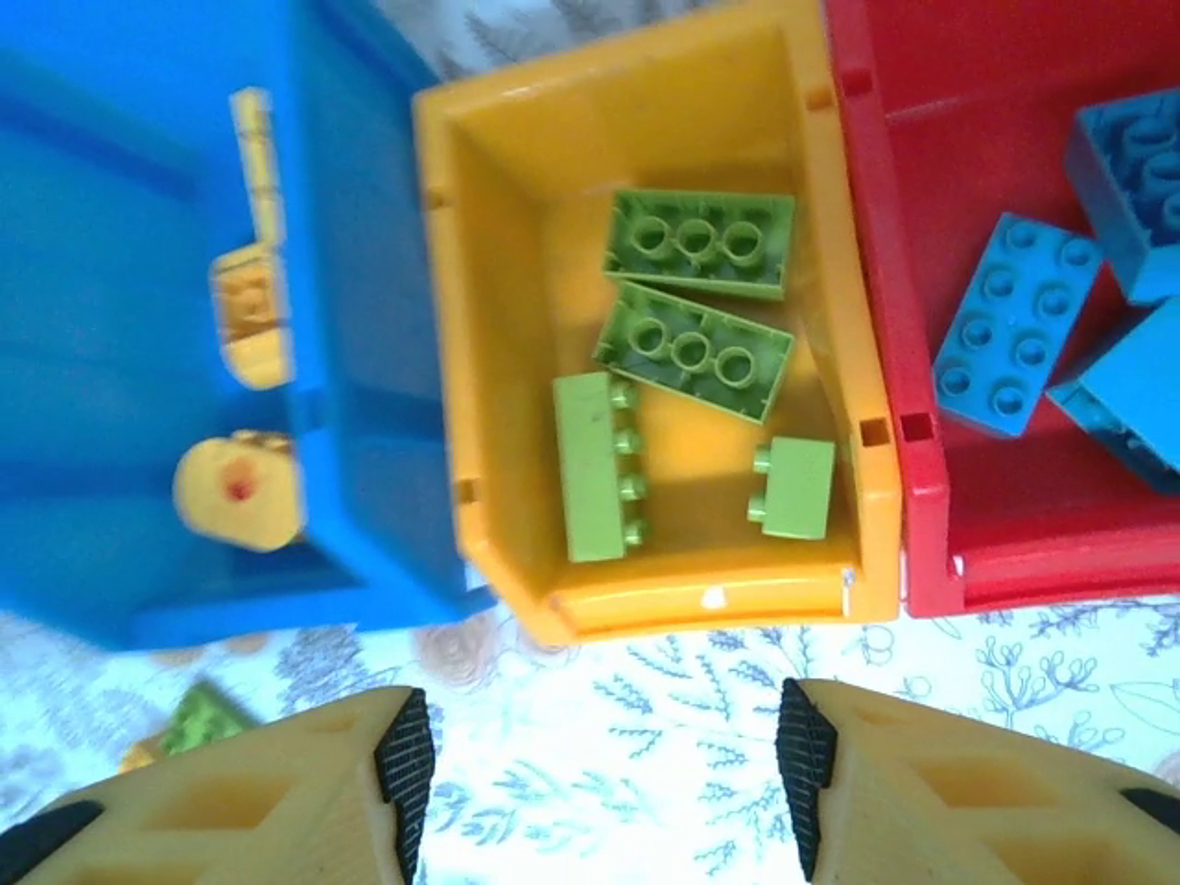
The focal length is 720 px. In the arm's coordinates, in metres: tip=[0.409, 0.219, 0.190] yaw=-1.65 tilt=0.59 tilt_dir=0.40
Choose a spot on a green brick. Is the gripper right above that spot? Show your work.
Green brick: at (603, 487)
Spot straight below the gripper: (727, 590)
Gap right in the picture ~ -0.041 m
Gap up in the picture ~ 0.033 m
Picture right, in the arm's axes = (cos(yaw), sin(yaw)) = (cos(-1.65), sin(-1.65)) = (-0.079, -0.997)
Picture up, in the arm's axes = (-sin(yaw), cos(yaw)) = (0.997, -0.079)
Move = gap right * picture right + gap up * picture up = -0.041 * (-0.079, -0.997) + 0.033 * (0.997, -0.079) = (0.036, 0.038) m
Target = tip + move = (0.409, 0.219) + (0.036, 0.038) = (0.445, 0.257) m
Length of the move = sqrt(0.036**2 + 0.038**2) = 0.052 m
Lined up (within 0.02 m)? 0.052 >= 0.02, so no
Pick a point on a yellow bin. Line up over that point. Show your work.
Yellow bin: at (714, 100)
Spot straight below the gripper: (727, 590)
Gap right in the picture ~ 0.002 m
Gap up in the picture ~ 0.152 m
Picture right, in the arm's axes = (cos(yaw), sin(yaw)) = (cos(-1.65), sin(-1.65)) = (-0.079, -0.997)
Picture up, in the arm's axes = (-sin(yaw), cos(yaw)) = (0.997, -0.079)
Move = gap right * picture right + gap up * picture up = 0.002 * (-0.079, -0.997) + 0.152 * (0.997, -0.079) = (0.151, -0.014) m
Target = tip + move = (0.409, 0.219) + (0.151, -0.014) = (0.560, 0.205) m
Length of the move = sqrt(0.151**2 + (-0.014)**2) = 0.152 m
Lined up before moving (within 0.02 m)? 0.152 >= 0.02, so no
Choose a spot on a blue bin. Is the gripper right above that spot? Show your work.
Blue bin: at (120, 166)
Spot straight below the gripper: (727, 590)
Gap right in the picture ~ -0.245 m
Gap up in the picture ~ 0.170 m
Picture right, in the arm's axes = (cos(yaw), sin(yaw)) = (cos(-1.65), sin(-1.65)) = (-0.079, -0.997)
Picture up, in the arm's axes = (-sin(yaw), cos(yaw)) = (0.997, -0.079)
Move = gap right * picture right + gap up * picture up = -0.245 * (-0.079, -0.997) + 0.170 * (0.997, -0.079) = (0.189, 0.231) m
Target = tip + move = (0.409, 0.219) + (0.189, 0.231) = (0.598, 0.450) m
Length of the move = sqrt(0.189**2 + 0.231**2) = 0.298 m
Lined up (within 0.02 m)? 0.298 >= 0.02, so no
